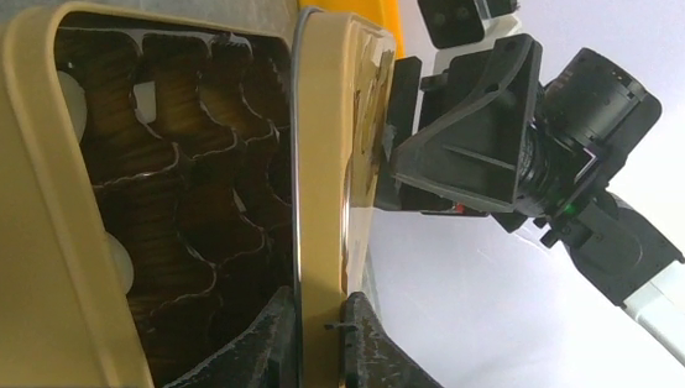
Between the spot at <176, 75> and the spot at <306, 62>, the nearer to the camera turns out to be the spot at <306, 62>.
The distance between the camera and the spot at <438, 114> comes out to 35.3 cm.
Looking through the camera, the spot at <669, 319> is about 36.6 cm away.
Judging by eye, the spot at <393, 189> is 33.7 cm from the camera.
